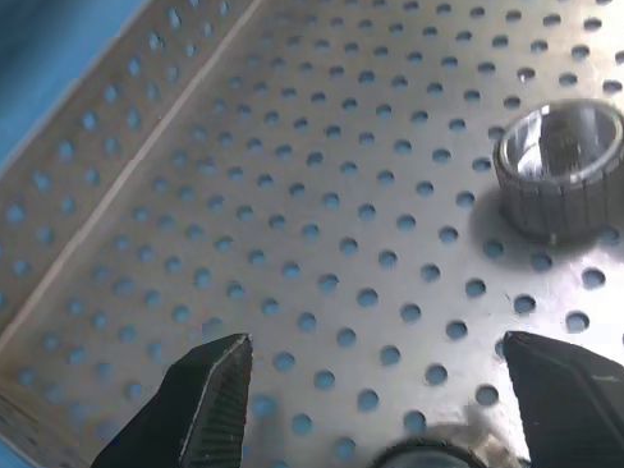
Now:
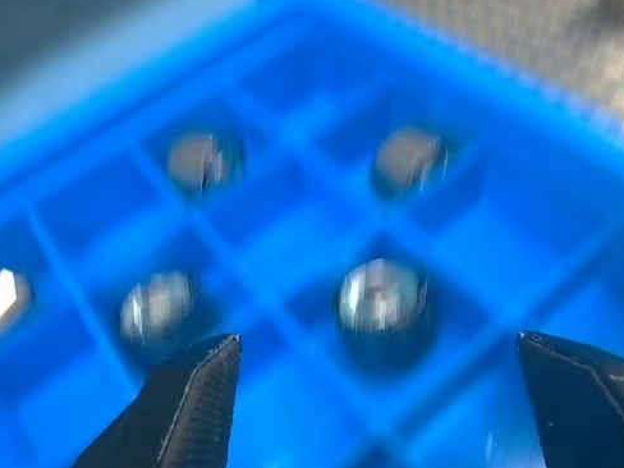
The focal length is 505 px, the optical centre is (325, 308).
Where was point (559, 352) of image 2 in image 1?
on the gripper
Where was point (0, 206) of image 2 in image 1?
out of view
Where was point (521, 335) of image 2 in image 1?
on the gripper
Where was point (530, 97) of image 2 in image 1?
out of view
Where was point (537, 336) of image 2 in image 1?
on the gripper
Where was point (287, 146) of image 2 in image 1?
out of view
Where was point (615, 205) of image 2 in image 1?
out of view
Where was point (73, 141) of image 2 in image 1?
out of view
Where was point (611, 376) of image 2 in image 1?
on the gripper
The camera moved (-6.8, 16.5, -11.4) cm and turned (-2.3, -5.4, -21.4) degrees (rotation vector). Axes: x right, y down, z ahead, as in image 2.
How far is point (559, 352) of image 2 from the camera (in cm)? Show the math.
Same point in image 1: it moves with the camera, so can't triangulate
Depth ≈ 8.7 cm
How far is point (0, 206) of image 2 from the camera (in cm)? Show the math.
Same point in image 1: out of view, so can't triangulate
Depth ≈ 20.4 cm
